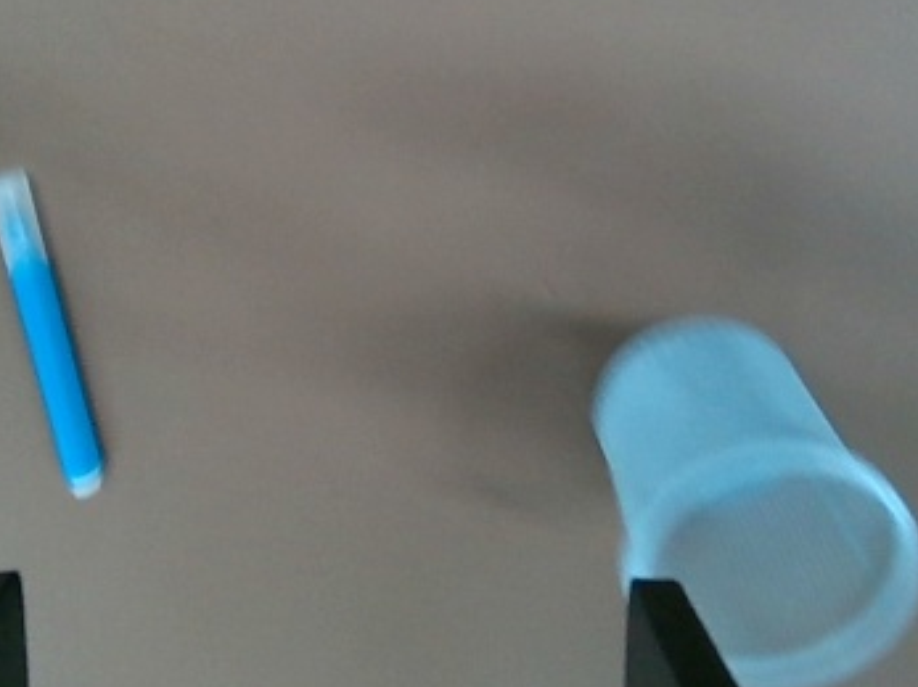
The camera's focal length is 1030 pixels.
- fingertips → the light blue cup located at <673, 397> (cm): 22
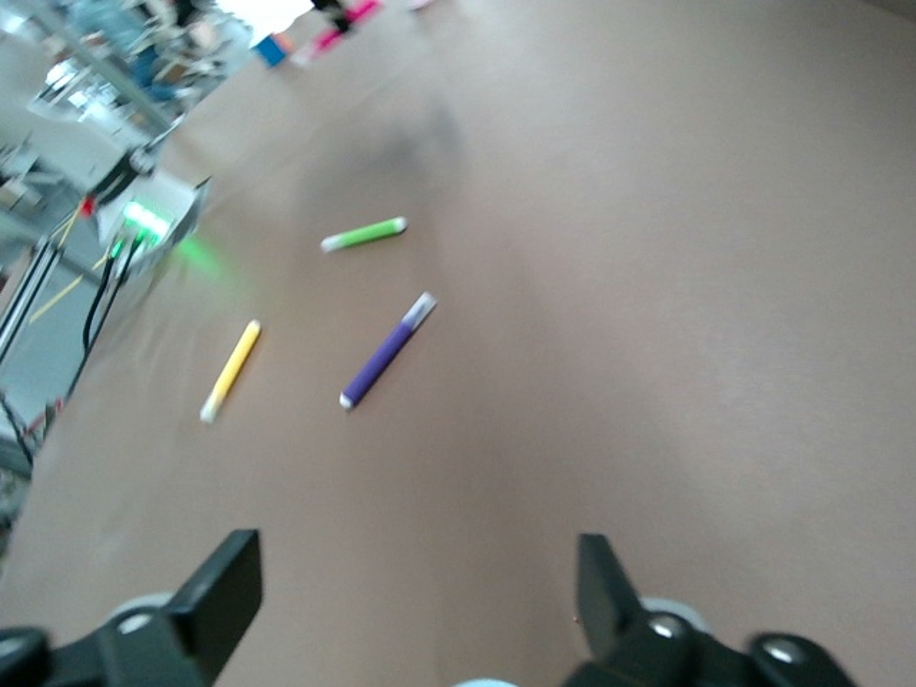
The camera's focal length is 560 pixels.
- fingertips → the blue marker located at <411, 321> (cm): 38
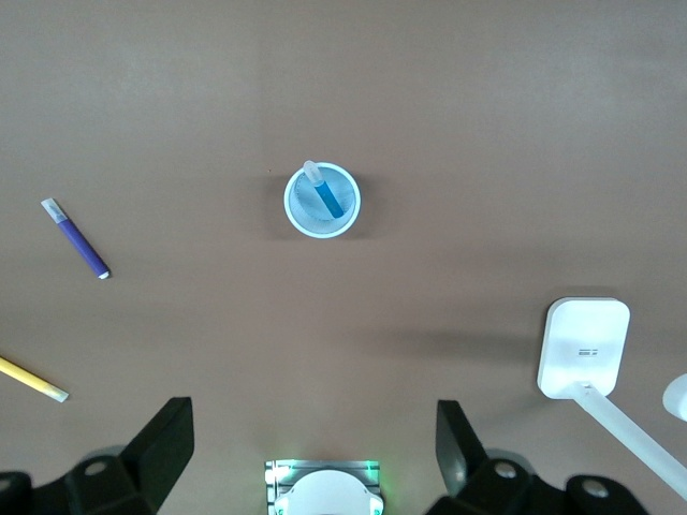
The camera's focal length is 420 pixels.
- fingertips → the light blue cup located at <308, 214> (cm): 44
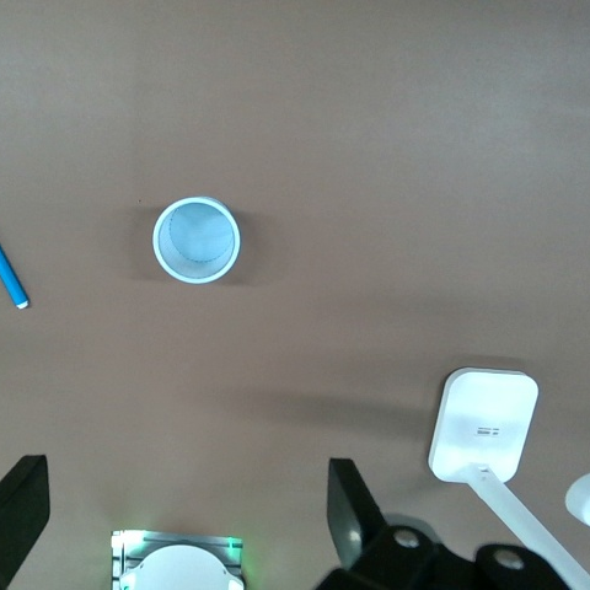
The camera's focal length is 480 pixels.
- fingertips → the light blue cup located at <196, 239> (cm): 44
